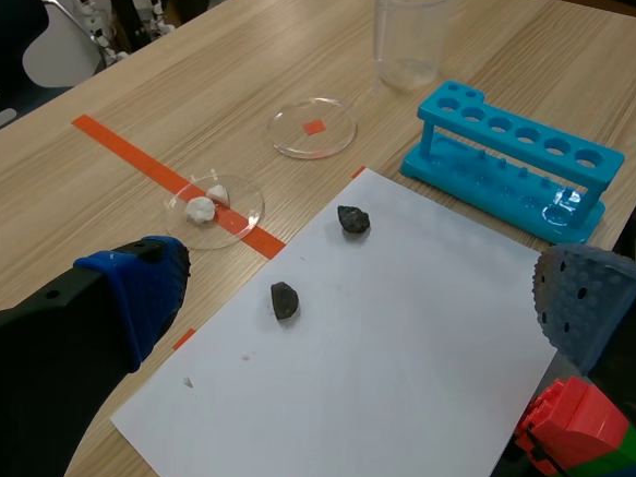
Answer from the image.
Which of the surface at <235, 321> and the surface at <463, 146> is at the greater distance from the camera? Format: JSON
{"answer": "surface at <463, 146>"}

How far does the camera sit from the surface at <54, 343>? Report lengths in centimetres. Format: JSON
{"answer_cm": 7.1}

What distance is the surface at <253, 216> from the camera at? Report lengths in centimetres. Format: JSON
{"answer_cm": 38.9}

Which one is closer to the lens, the surface at <422, 458> or the surface at <25, 249>, in this image? Format: JSON
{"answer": "surface at <422, 458>"}

Estimate how far from the lens the surface at <332, 265> is. Report lengths in centimetres. Format: JSON
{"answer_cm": 35.1}

